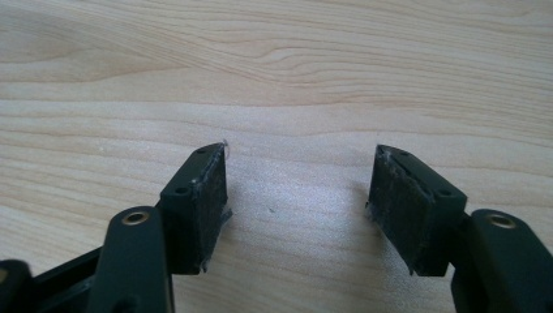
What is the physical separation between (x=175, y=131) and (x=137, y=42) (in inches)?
2.55

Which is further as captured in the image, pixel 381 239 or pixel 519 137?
pixel 519 137

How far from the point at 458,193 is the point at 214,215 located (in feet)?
0.205

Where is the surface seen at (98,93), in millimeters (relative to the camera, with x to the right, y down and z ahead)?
(-84, -30, 133)

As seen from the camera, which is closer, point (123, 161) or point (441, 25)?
point (123, 161)

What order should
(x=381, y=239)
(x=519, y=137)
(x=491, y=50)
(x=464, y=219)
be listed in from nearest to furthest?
1. (x=464, y=219)
2. (x=381, y=239)
3. (x=519, y=137)
4. (x=491, y=50)

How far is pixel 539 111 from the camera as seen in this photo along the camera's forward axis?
132mm

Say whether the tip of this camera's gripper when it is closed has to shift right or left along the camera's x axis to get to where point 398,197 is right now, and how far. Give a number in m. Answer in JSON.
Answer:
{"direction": "right", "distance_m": 0.025}

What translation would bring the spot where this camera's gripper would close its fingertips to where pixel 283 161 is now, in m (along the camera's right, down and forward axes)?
(-0.006, -0.005, 0.005)

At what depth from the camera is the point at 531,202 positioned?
110mm

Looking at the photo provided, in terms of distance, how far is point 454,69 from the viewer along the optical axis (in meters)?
0.144

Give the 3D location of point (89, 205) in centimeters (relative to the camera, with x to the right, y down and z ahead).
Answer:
(-7.1, 1.9, 10.7)

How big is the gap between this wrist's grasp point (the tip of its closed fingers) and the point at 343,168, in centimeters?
1.9

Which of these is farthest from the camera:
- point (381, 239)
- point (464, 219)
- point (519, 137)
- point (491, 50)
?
point (491, 50)

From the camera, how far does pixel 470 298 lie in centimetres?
6.1

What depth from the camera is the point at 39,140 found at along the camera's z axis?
0.120 m

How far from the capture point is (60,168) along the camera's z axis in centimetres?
11.4

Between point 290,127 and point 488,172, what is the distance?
84 millimetres

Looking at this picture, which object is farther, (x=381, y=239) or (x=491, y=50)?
(x=491, y=50)

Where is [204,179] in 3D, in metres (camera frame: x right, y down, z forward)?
(-0.018, 0.006, 0.073)

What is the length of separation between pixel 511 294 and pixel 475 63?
139 millimetres

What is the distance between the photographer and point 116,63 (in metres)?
0.143

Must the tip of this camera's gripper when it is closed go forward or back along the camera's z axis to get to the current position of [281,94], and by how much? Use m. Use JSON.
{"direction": "forward", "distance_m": 0.022}

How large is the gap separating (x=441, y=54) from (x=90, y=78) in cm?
18.0

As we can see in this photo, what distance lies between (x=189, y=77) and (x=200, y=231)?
9.3cm

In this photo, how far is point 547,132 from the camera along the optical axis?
0.414ft

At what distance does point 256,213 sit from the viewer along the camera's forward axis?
10.6 centimetres
